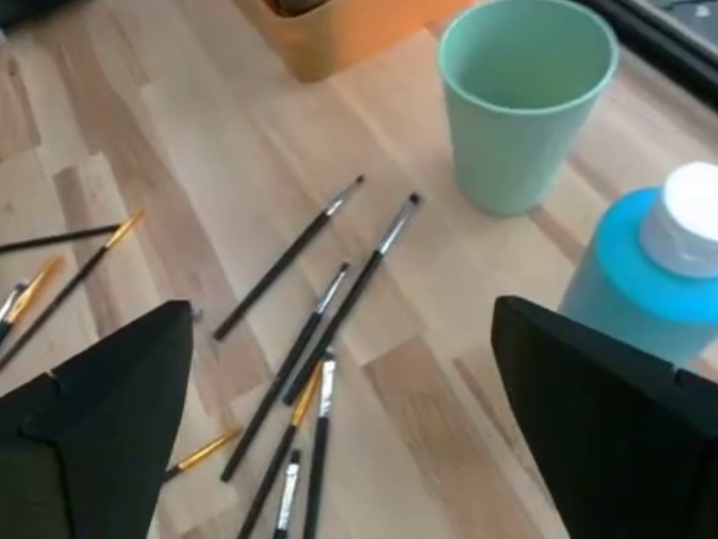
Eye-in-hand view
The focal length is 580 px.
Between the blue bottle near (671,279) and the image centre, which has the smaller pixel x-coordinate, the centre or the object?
The centre.
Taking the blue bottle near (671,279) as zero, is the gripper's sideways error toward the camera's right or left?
Left.
